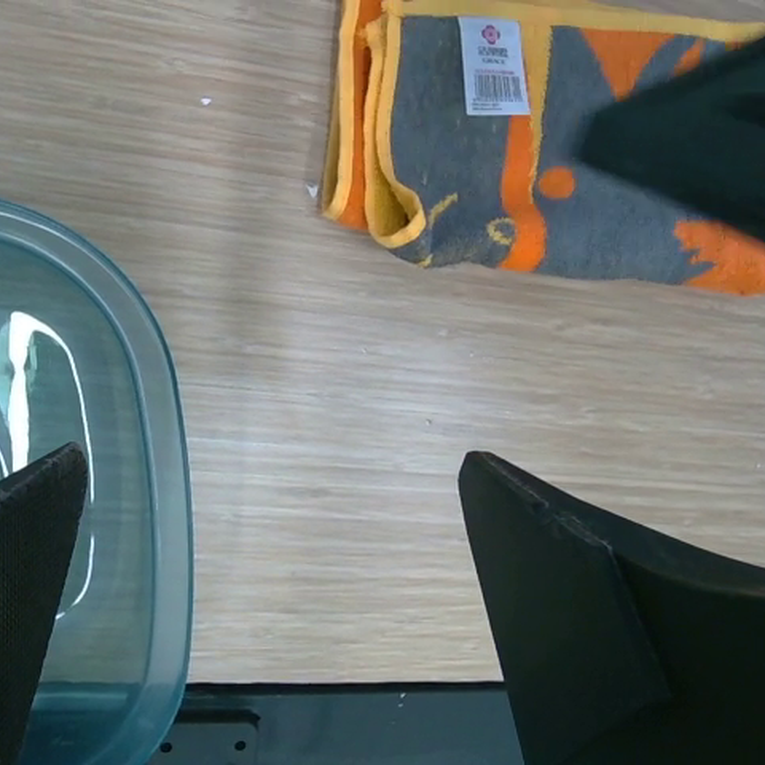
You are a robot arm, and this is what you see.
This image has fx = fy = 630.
Laterally, the towel at column 448, row 187 lies away from the gripper tips by 79 millimeters to the right.
To bring the tool in line with the white tag at column 491, row 40, nudge it right.
In the gripper's forward direction, the gap from the tips to the towel at column 448, row 187 measures 181 millimeters.
